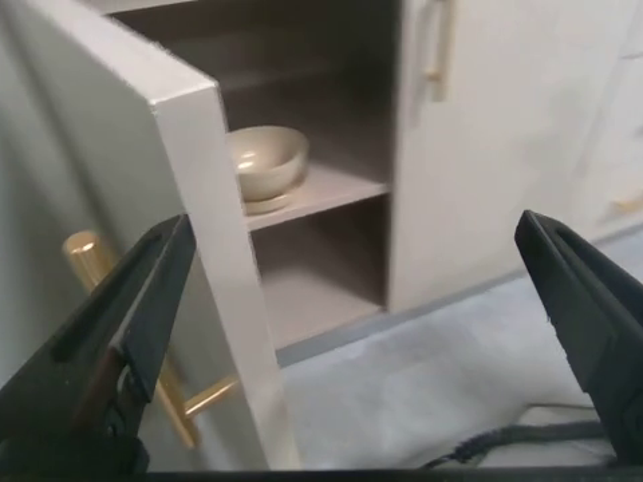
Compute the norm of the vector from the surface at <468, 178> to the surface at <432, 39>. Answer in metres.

I'd say 0.264 m.

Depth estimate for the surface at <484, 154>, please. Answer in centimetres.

It's about 72.9 cm away.

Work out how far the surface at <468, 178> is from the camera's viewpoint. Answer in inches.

The depth is 29.5 in.

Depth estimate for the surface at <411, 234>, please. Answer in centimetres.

It's roughly 77.6 cm from the lens.

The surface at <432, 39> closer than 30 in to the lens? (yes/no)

Yes

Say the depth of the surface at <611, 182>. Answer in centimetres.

About 95.7 cm from the camera.

